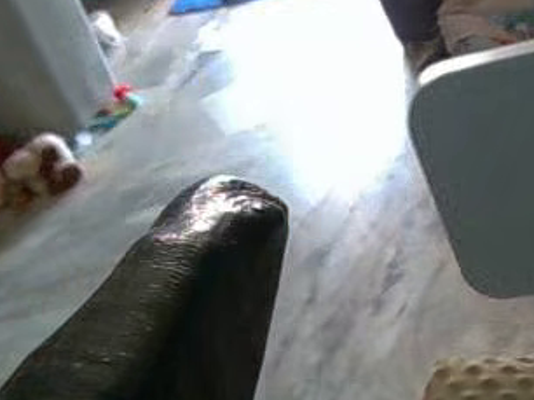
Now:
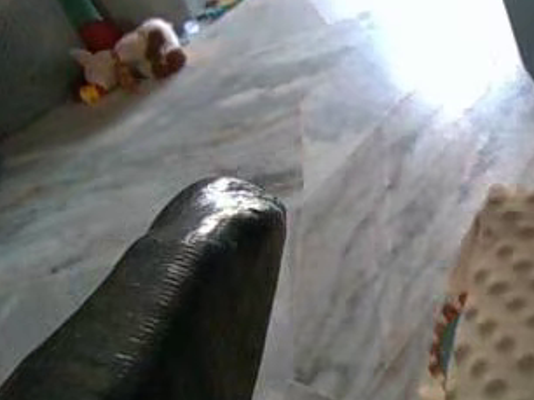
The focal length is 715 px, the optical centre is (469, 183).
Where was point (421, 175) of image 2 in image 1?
[337, 289]
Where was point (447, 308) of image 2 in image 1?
out of view
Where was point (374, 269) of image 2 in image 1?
[301, 386]
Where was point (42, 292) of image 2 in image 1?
out of view
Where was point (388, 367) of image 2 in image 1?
out of view
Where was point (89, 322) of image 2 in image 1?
on the gripper
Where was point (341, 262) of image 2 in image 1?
[266, 382]
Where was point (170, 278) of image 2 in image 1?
on the gripper
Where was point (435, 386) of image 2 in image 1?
out of view
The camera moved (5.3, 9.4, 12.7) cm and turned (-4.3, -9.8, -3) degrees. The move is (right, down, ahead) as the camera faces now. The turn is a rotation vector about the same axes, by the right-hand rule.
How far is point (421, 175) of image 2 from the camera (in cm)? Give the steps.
Match in image 1: (337, 289)
Lens distortion: small
With the camera's turn undone = (337, 289) rotated by (4.3, 9.8, 3) degrees = (457, 230)
Parallax in y = 230 - 175 = 55 px
Pixels from centre = 230 - 183 = 47 px
Depth = (focal length * move down - pixels from centre * move ahead) / parallax = (715 * 9.4 - 47 * 12.7) / 55 = (6721 - 596.9) / 55 = 6124.1 / 55 = 111.3 cm
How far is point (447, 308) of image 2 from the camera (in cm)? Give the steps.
Match in image 1: out of view, so can't triangulate
Depth by eye ≈ 40.4 cm
